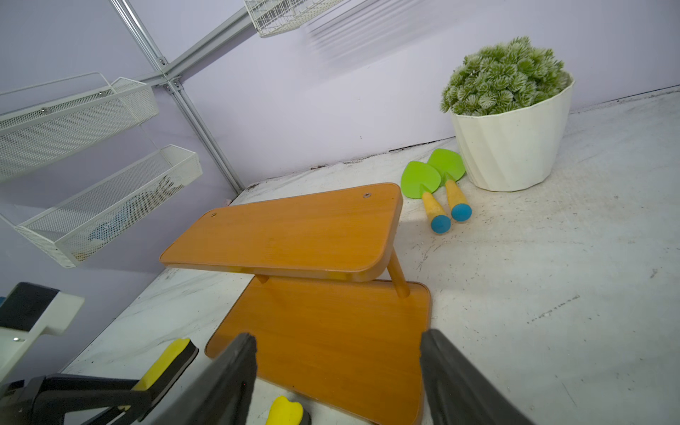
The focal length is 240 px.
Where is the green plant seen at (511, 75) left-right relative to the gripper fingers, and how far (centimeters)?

Close to 20.8 cm right.

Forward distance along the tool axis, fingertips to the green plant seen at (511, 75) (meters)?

Roughly 0.261 m ahead of the tips.

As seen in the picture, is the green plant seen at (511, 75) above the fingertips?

Yes.

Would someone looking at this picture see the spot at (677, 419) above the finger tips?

No.

